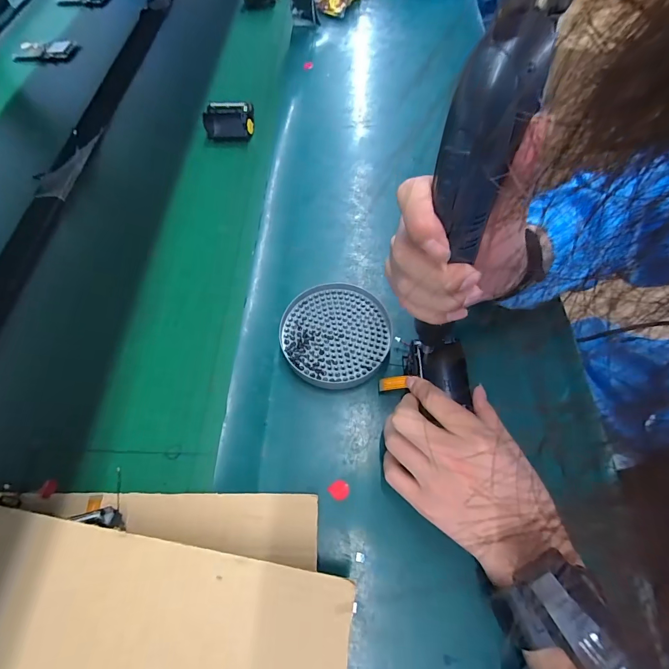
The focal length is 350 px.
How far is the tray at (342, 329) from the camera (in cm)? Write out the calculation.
Edge pixels: (278, 334), (392, 334)
Actual span ≈ 12.0 cm
Span in pixels = 392 - 278 = 114 px
Depth = focal length · actual span / span in pixels = 350 · 12.0 / 114 = 36.8 cm
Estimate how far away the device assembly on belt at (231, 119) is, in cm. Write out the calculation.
Edge pixels: (202, 121), (254, 121)
Actual span ≈ 8.1 cm
Span in pixels = 254 - 202 = 52 px
Depth = focal length · actual span / span in pixels = 350 · 8.1 / 52 = 54.5 cm
